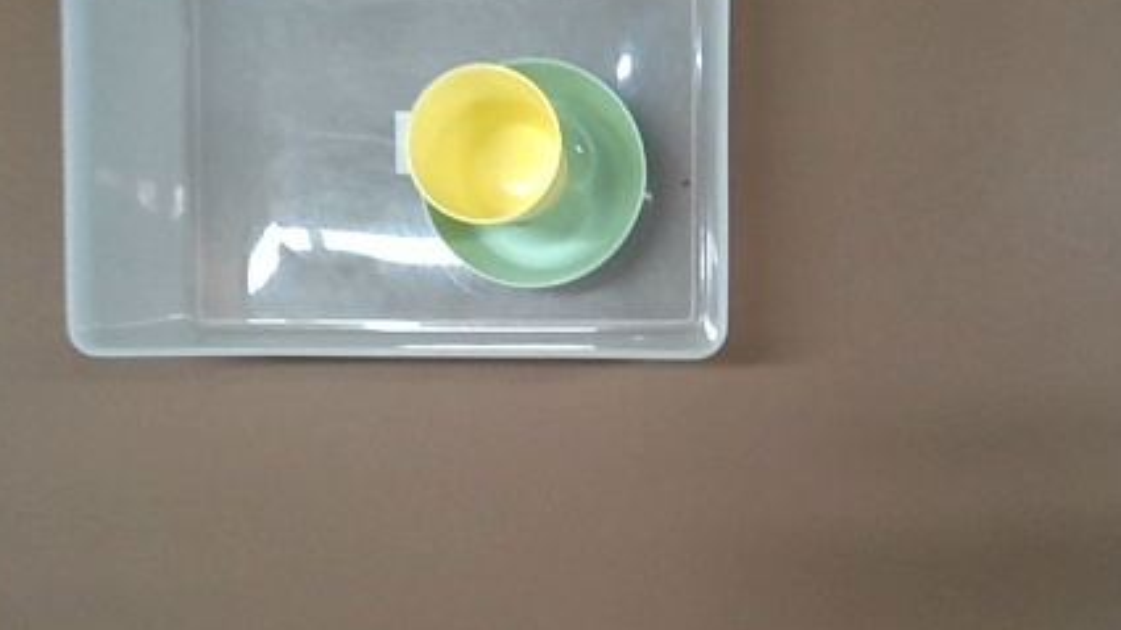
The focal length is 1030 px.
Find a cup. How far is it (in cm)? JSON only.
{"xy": [489, 156], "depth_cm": 52.0}
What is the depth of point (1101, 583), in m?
0.570
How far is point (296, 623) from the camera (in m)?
0.593
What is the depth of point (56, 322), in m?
0.593
